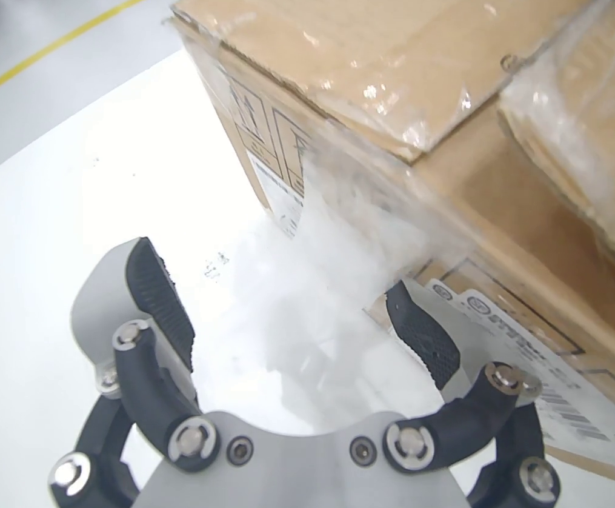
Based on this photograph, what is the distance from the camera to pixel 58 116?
1.25 m

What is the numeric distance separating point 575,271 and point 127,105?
421 mm

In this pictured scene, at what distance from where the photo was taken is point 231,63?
10.0 centimetres

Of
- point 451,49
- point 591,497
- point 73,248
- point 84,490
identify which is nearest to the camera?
point 84,490

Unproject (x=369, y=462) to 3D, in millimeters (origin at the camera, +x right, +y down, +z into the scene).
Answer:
(13, 43, 59)

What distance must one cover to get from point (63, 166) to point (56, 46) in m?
1.96

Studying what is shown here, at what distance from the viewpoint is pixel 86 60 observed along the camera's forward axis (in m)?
1.39

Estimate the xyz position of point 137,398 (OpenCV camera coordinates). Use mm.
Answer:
(-40, 34, 66)

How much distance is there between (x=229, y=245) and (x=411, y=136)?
0.20 meters

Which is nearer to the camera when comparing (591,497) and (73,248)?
(591,497)

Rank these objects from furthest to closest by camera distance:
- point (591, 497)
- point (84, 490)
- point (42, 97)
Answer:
point (42, 97) > point (591, 497) > point (84, 490)

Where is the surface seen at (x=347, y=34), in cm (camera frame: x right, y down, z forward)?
(1.4, -7.4, 9.4)

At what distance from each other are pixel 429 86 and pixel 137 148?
0.32 metres

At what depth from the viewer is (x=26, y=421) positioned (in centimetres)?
21.4

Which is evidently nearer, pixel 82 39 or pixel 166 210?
pixel 166 210

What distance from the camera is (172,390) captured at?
0.234 ft

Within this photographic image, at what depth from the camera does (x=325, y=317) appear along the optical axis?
0.22 m

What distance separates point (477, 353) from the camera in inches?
3.47

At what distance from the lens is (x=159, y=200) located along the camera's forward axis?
276mm

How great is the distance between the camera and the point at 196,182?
28.0cm

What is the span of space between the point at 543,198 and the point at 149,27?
2035 millimetres

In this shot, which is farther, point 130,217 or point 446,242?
point 130,217

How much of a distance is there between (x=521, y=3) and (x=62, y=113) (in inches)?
69.99
